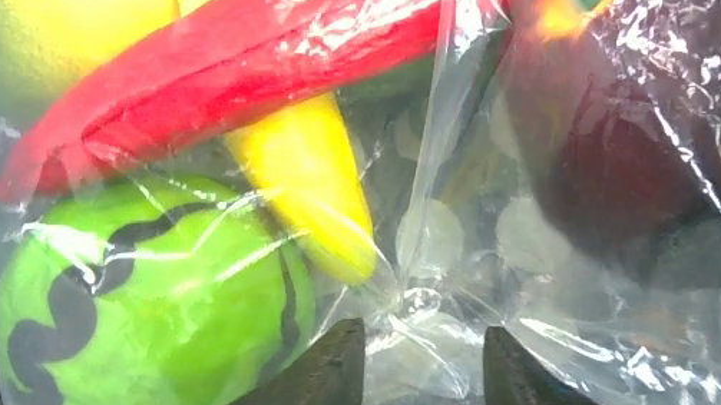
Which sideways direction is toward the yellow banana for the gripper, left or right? Left.
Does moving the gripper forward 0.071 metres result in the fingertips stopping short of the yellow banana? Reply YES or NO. NO.
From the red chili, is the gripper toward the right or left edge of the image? Right.
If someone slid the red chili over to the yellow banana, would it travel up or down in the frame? Down.
